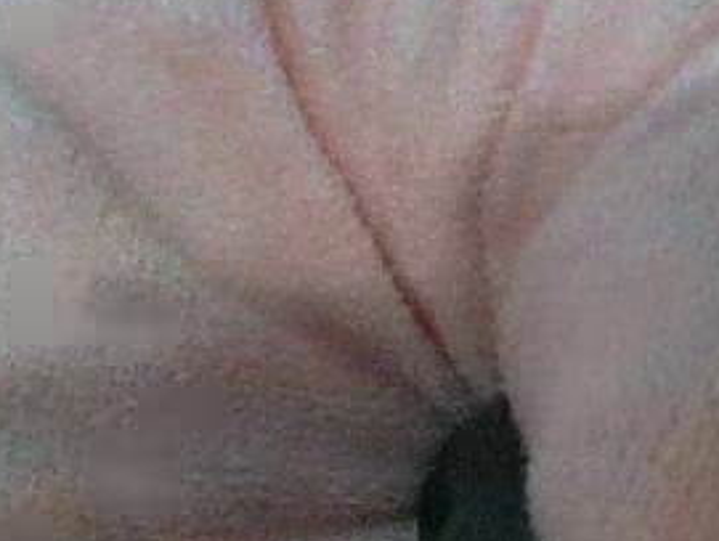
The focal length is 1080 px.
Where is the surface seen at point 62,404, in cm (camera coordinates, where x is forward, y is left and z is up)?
(9.4, 2.4, -1.1)

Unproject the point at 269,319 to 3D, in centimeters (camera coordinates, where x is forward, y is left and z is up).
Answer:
(10.0, 0.8, -0.5)

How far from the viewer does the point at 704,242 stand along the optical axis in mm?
64

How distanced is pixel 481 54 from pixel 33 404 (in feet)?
0.158

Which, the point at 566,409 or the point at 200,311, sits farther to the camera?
the point at 200,311

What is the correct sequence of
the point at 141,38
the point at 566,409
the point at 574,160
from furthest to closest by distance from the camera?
1. the point at 141,38
2. the point at 574,160
3. the point at 566,409

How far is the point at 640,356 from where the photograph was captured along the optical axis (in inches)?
2.42

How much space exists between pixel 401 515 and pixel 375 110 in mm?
37

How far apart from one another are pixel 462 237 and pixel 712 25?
2.7 cm

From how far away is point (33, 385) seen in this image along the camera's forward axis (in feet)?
0.308

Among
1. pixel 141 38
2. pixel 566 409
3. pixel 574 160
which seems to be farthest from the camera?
pixel 141 38

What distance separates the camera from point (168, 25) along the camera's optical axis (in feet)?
0.356

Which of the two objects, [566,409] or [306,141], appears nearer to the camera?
[566,409]

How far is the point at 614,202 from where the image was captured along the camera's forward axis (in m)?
0.074

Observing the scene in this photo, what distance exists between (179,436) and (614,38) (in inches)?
1.95

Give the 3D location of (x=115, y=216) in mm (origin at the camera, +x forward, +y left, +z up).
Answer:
(102, 21, 5)

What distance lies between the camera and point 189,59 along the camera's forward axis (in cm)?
10.7

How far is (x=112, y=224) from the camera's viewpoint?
10.1cm

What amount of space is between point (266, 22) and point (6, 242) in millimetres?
31

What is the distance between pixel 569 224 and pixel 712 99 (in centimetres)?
1.3

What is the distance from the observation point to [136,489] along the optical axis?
0.094 metres

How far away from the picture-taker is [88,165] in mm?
104
